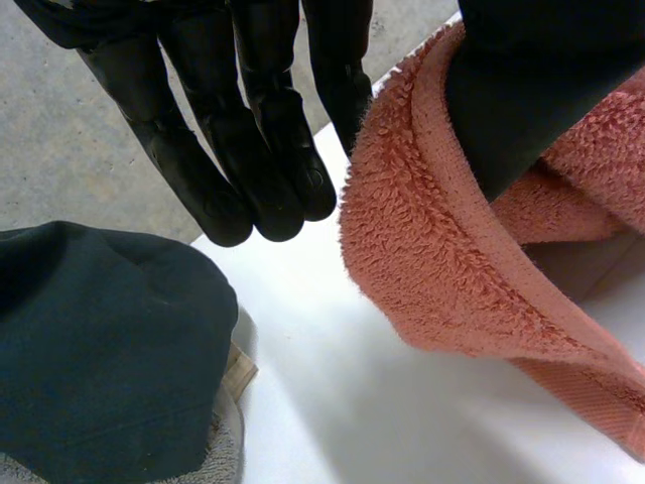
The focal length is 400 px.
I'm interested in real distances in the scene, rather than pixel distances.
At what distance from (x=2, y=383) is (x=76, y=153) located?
0.429m

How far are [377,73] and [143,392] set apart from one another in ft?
2.174

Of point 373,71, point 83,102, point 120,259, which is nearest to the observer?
point 120,259

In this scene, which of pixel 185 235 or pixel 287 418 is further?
pixel 185 235

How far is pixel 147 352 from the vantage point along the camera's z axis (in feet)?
0.774

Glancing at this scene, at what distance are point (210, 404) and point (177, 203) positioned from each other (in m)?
0.451

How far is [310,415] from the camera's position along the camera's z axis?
9.71 inches

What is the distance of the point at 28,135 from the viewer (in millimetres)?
514

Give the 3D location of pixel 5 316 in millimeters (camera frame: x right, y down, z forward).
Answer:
(-178, 40, 220)

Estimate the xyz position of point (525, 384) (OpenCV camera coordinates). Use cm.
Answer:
(10.4, 7.2, 20.2)

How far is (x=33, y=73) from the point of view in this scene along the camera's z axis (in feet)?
1.614

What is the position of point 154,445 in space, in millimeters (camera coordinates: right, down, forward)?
(-94, 112, 219)

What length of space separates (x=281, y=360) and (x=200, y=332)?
6.8 cm

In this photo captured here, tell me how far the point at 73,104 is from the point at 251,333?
0.424 metres

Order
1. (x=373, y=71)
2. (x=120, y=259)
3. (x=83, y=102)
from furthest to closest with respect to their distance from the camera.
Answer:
(x=373, y=71)
(x=83, y=102)
(x=120, y=259)

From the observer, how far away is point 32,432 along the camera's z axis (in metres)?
0.208

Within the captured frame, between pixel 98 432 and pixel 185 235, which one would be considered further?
pixel 185 235

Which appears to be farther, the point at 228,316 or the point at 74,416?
the point at 228,316

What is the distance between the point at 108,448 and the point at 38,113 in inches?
18.95

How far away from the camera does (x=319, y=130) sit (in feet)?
2.305

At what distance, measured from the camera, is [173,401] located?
9.04 inches

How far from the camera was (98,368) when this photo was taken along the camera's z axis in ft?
0.733

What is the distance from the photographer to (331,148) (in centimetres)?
62.4
